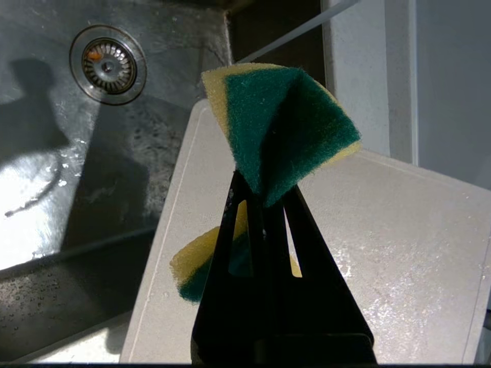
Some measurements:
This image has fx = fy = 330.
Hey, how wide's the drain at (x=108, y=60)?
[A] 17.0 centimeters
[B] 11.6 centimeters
B
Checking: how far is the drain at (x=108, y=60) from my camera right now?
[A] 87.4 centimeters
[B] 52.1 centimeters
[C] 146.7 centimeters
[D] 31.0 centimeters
B
